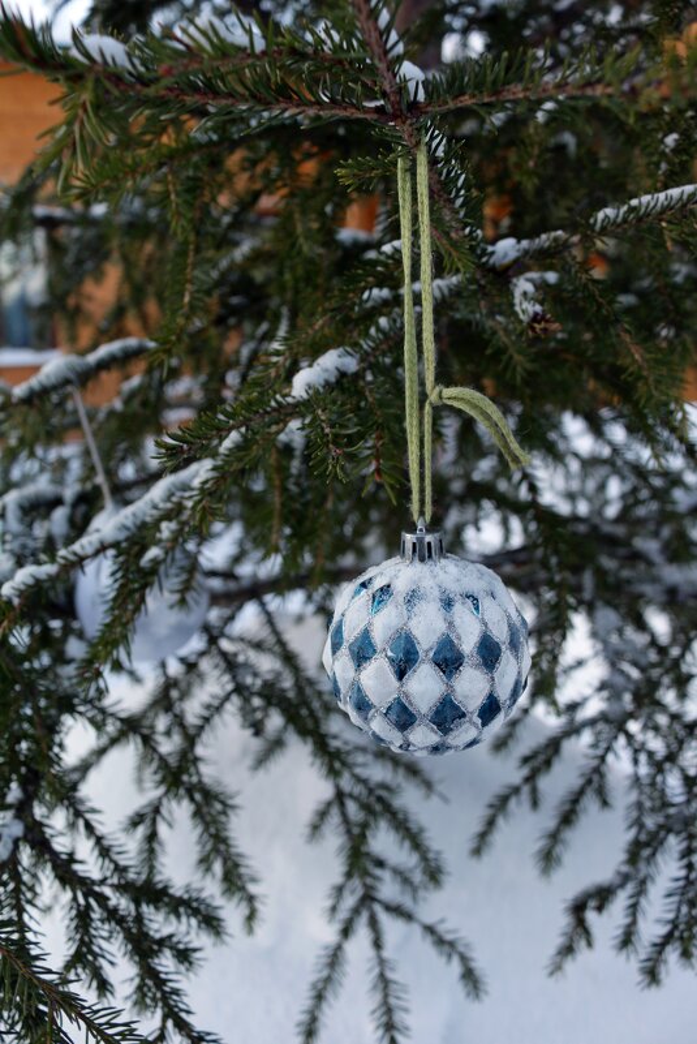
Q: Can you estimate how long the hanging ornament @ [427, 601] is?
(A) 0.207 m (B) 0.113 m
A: (A) 0.207 m
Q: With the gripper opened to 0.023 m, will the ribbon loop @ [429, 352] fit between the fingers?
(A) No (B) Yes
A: (B) Yes
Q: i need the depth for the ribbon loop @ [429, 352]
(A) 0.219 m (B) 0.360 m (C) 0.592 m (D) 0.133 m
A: (B) 0.360 m
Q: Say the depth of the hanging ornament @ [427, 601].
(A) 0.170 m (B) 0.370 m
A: (B) 0.370 m
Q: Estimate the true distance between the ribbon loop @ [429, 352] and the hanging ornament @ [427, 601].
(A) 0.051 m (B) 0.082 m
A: (B) 0.082 m
